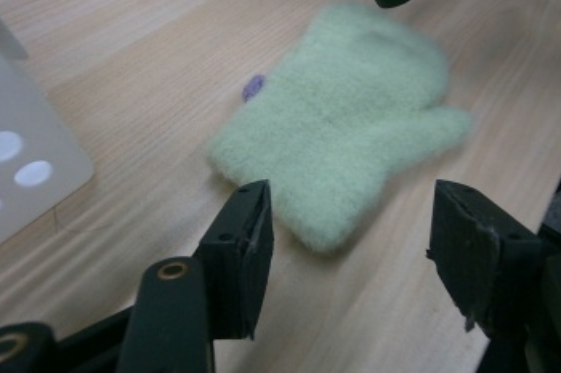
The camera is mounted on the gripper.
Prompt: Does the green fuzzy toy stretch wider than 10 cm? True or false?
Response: false

